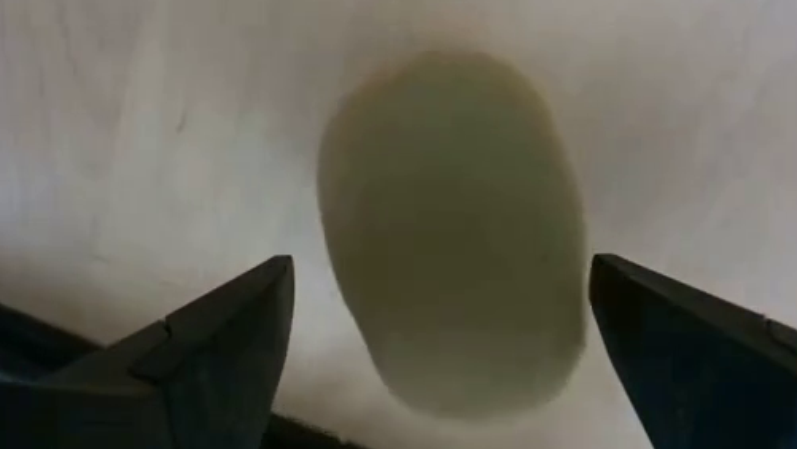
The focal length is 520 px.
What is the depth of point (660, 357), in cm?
8.1
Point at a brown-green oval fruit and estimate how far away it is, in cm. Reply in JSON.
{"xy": [449, 199], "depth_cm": 11.6}
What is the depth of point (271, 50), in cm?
11.3
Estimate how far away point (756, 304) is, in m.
0.133
